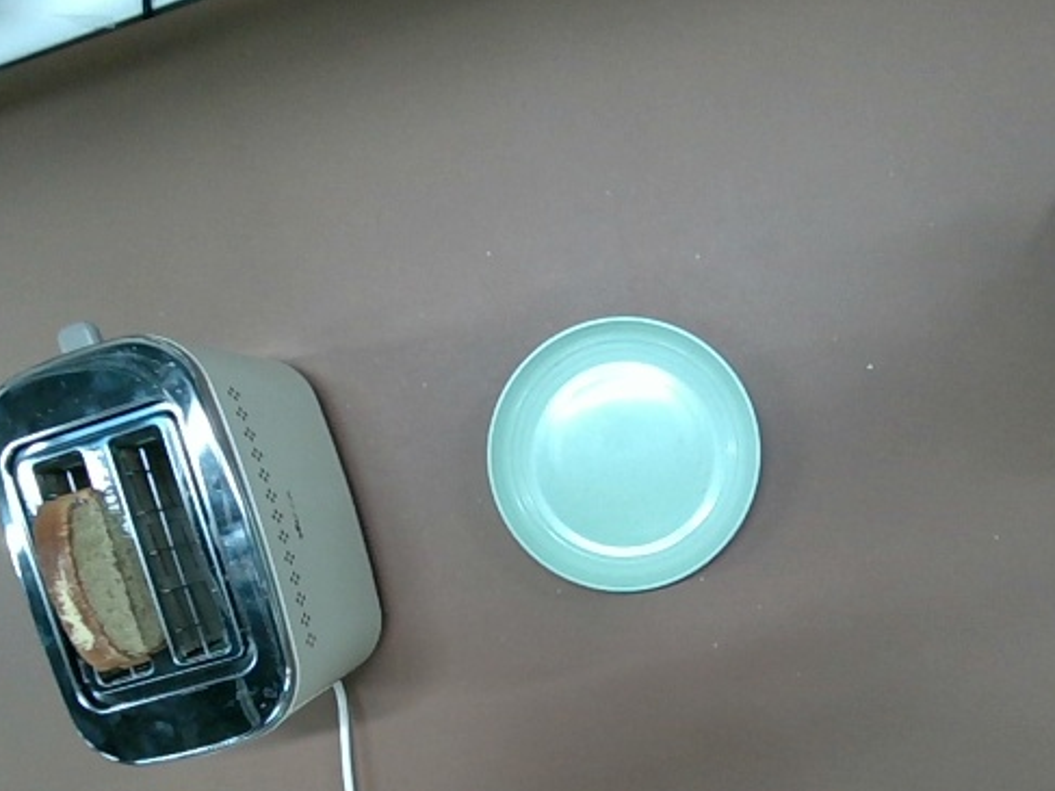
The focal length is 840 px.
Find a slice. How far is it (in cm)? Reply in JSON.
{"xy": [89, 566], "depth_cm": 46.4}
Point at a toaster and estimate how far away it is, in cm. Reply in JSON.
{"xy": [204, 447], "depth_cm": 48.0}
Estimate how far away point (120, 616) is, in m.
0.47
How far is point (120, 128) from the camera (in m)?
0.65
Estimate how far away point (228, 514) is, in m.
0.48
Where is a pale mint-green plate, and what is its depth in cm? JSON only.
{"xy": [624, 441], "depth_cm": 62.4}
